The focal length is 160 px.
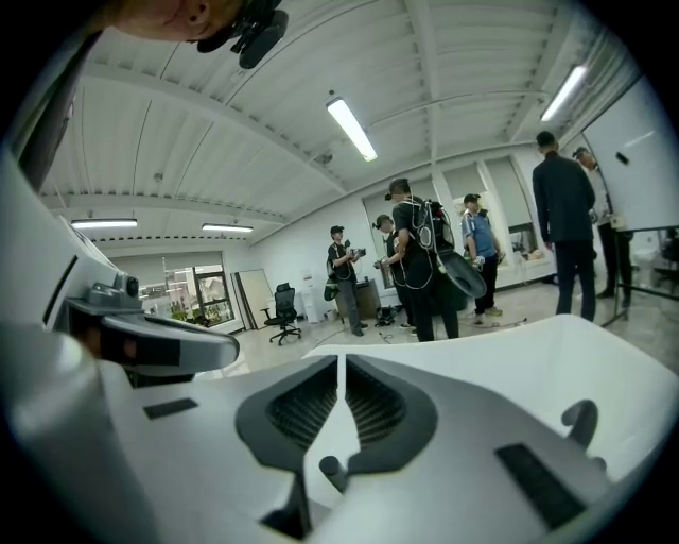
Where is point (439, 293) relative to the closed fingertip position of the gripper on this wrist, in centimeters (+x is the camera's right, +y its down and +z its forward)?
(88.5, 11.6, 118.8)

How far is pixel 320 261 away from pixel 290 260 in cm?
98.9

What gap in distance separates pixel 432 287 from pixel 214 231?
15.950 ft

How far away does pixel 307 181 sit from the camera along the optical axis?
2.771m

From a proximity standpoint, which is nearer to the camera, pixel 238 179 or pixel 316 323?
pixel 238 179

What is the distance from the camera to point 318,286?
3992mm

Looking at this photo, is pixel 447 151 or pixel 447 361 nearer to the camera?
pixel 447 361

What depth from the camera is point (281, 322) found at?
9.551ft

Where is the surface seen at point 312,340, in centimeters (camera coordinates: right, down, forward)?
(-49.6, 114.1, 265.2)

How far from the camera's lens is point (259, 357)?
2.347 meters

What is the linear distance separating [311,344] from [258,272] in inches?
128.38

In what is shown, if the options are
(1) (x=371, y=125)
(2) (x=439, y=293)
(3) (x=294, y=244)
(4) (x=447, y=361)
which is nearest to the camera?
(4) (x=447, y=361)

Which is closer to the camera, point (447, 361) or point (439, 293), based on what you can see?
point (447, 361)

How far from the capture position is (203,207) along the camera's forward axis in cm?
224.7

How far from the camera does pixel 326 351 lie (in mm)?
921

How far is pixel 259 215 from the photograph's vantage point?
3357 mm

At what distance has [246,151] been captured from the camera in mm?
1634

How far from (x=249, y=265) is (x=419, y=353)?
5387mm

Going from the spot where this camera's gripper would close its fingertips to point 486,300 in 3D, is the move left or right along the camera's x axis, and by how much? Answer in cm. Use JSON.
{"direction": "right", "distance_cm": 196.7}

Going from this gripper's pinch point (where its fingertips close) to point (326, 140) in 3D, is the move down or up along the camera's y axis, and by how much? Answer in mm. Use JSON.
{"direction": "up", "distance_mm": 1938}

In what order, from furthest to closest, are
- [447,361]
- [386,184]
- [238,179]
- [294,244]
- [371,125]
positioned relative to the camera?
[294,244] → [386,184] → [238,179] → [371,125] → [447,361]

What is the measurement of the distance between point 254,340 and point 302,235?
2.801 metres

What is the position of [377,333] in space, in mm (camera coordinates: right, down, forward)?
(539, 870, 2290)

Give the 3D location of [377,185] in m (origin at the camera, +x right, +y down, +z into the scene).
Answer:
(0.782, -1.935, 3.175)

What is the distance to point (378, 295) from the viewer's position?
3.202 meters

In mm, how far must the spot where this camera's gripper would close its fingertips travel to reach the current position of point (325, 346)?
952

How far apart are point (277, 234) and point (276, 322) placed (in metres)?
2.643
